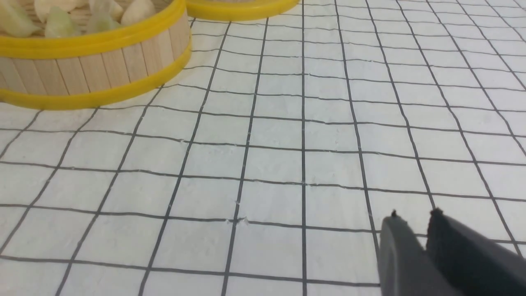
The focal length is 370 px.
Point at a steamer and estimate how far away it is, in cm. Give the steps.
Position in the image: (95, 65)
Endpoints: (89, 34), (104, 104)
Apparent size = √((104 − 89)² + (104 − 34)²) = 72 px
True size ≈ 6.5 cm
Distance from the camera = focal length × true size ÷ apparent size = 370 × 6.5 ÷ 72 = 33.4 cm
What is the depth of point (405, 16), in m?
0.527
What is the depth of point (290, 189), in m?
0.283
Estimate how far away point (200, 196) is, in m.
0.276
